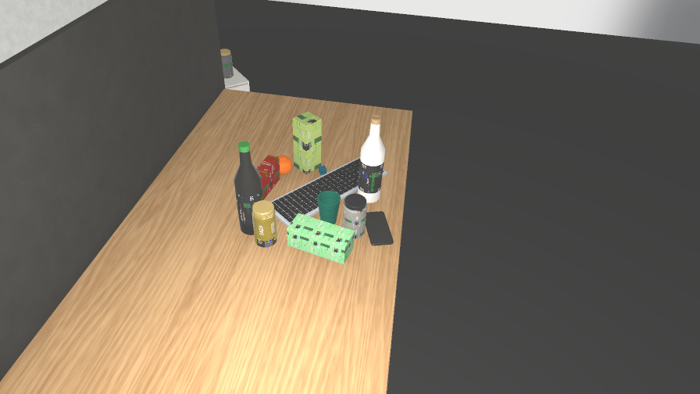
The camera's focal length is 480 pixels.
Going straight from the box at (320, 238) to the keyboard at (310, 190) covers 0.28 meters.
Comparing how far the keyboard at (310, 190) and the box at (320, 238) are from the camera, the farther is the keyboard.
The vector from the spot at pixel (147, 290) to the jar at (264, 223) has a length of 0.35 meters.
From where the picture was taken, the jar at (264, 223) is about 1.33 meters away.
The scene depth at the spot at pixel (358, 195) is 1.40 meters.
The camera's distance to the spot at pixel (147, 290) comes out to 1.26 meters.
